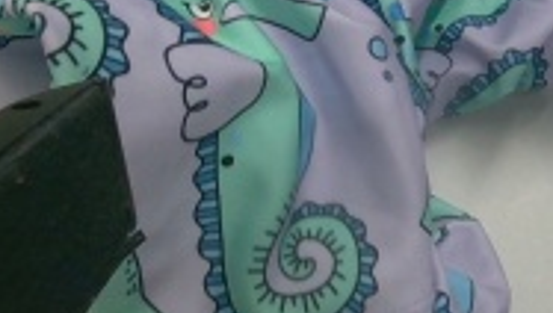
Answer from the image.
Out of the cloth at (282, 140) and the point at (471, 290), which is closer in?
The cloth at (282, 140).
